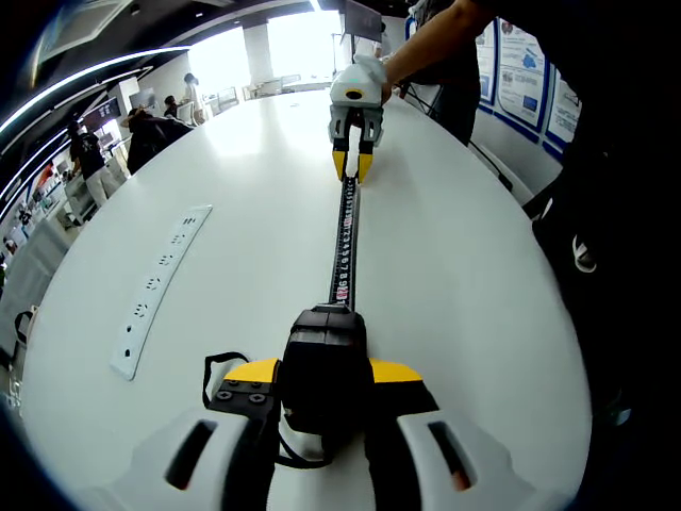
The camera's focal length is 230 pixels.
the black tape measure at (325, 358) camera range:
9.7 cm
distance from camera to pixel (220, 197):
35.8 cm
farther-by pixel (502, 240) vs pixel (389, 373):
16.9 cm
